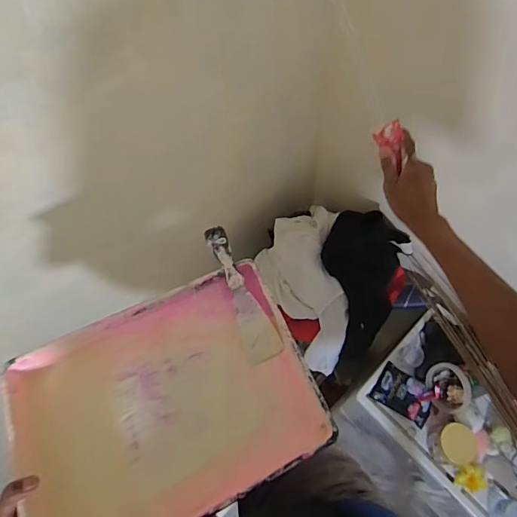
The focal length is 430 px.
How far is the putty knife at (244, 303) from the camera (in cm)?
62.2
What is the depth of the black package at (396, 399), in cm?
117.5
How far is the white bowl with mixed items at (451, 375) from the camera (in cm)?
113.4
